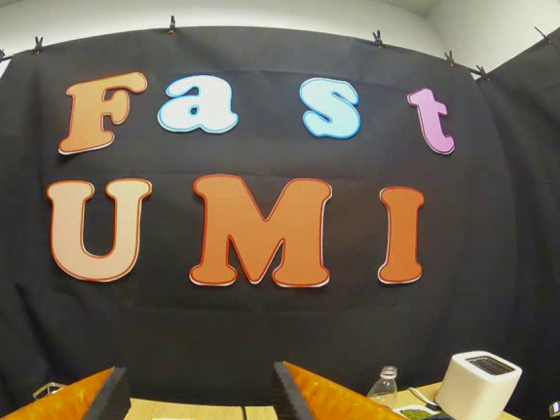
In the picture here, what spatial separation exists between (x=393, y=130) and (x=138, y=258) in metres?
0.862

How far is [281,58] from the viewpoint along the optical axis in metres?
0.940

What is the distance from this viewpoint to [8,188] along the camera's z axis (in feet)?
2.172

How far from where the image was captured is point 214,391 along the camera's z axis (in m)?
0.686

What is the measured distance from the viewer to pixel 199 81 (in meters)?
0.863

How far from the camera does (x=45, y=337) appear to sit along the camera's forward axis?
622 millimetres

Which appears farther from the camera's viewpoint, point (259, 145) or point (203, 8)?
point (203, 8)

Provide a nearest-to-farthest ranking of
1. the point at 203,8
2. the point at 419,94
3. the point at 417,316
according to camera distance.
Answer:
the point at 417,316, the point at 419,94, the point at 203,8

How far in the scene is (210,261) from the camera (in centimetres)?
72.8

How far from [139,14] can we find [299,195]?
1398mm

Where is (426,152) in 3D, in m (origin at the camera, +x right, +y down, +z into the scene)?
(0.482, -0.208, 0.902)

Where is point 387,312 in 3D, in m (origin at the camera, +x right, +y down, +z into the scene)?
(0.320, 0.311, 0.796)

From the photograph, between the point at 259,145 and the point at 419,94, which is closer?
the point at 259,145

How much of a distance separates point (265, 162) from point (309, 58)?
0.498 meters

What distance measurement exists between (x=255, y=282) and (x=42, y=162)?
0.740 meters

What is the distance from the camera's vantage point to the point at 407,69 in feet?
3.323

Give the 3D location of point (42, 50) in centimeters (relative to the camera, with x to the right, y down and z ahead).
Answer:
(-89.9, -80.1, 82.9)

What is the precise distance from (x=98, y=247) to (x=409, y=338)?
0.935 metres

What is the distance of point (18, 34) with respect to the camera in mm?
1126

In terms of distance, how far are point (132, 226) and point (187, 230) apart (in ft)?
0.471

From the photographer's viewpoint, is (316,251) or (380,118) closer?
(316,251)

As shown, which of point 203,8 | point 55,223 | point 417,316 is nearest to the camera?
point 55,223

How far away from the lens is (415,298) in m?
0.816
